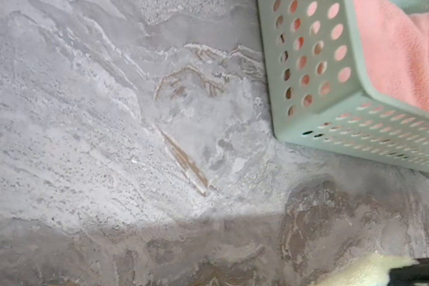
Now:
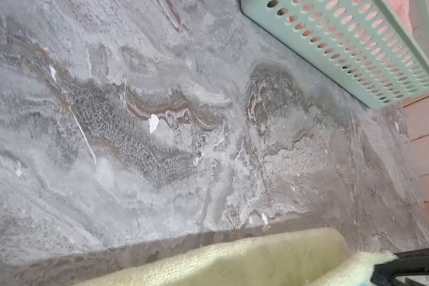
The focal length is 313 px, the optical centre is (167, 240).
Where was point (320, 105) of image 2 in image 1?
[369, 201]
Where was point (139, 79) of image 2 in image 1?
[166, 268]
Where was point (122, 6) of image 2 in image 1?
[148, 199]
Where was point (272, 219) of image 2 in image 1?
out of view
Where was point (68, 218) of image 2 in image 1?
out of view
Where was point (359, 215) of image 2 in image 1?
out of view
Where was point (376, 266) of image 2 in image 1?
moved
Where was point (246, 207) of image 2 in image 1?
out of view
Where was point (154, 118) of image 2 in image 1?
out of view
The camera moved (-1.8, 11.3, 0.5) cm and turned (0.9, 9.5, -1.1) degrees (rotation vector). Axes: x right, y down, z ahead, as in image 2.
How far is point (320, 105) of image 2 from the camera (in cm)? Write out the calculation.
Match in image 1: (369, 201)
Lens distortion: small, but non-square pixels can throw off triangulation
Depth ≈ 35.4 cm
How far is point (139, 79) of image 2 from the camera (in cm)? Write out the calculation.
Match in image 1: (166, 268)
Lens distortion: small, but non-square pixels can throw off triangulation
Depth ≈ 19.2 cm
